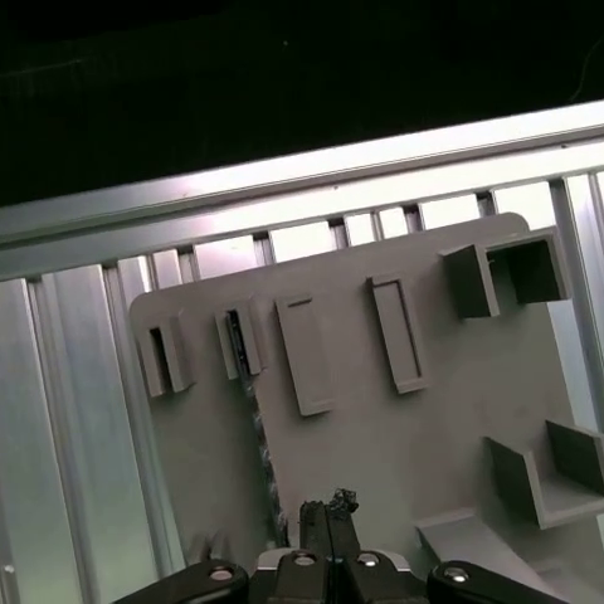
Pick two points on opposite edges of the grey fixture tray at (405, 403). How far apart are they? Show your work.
Physical span ≈ 20.6 cm
Opposite edges: (170, 491), (568, 402)
Apparent span = √((568 - 170)² + (491 - 402)²) = 408 px
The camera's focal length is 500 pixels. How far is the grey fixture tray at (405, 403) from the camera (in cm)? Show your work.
Depth = focal length × physical span / apparent span = 500 × 20.6 / 408 = 25.2 cm
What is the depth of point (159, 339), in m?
0.23
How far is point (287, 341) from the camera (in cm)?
23.9
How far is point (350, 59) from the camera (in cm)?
101.8
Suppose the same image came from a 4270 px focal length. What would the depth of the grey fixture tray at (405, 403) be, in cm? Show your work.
Depth = focal length × physical span / apparent span = 4270 × 20.6 / 408 = 215.6 cm
